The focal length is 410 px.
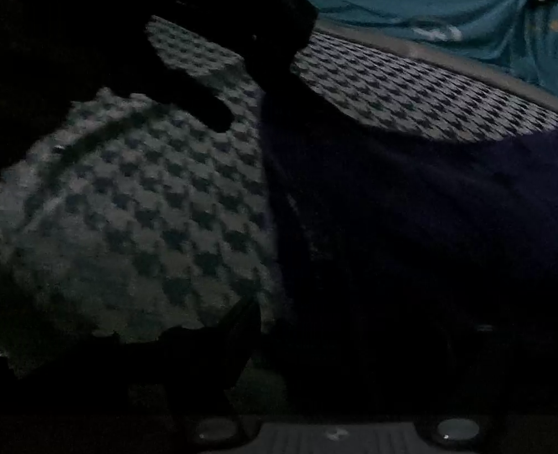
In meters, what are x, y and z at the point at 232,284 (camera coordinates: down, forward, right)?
(0.025, 0.184, -0.021)

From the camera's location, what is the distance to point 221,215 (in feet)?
0.712

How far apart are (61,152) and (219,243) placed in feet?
0.455

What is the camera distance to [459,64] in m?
0.471

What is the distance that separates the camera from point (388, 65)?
17.50 inches

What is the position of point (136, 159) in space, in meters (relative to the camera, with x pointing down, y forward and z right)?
(-0.041, 0.248, -0.090)

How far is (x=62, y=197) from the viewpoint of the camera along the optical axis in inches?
8.52

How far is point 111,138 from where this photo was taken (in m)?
0.264

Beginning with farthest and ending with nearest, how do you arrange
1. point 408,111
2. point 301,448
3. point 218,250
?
point 408,111
point 218,250
point 301,448

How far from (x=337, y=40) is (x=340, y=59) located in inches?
3.94

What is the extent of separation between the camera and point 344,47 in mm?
496

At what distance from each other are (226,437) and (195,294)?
0.408 feet

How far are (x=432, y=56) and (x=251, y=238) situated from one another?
419mm

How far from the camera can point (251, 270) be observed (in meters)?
0.190

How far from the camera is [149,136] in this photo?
0.887ft

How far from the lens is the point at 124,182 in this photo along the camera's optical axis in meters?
0.232

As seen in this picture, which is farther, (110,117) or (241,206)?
(110,117)

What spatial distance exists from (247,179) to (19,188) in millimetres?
144

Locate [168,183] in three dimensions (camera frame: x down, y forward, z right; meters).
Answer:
(-0.025, 0.233, -0.064)

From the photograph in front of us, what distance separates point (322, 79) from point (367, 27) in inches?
8.38

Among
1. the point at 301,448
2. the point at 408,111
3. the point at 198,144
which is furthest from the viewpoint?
the point at 408,111

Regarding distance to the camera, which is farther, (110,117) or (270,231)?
(110,117)

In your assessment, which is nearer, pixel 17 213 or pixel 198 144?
pixel 17 213
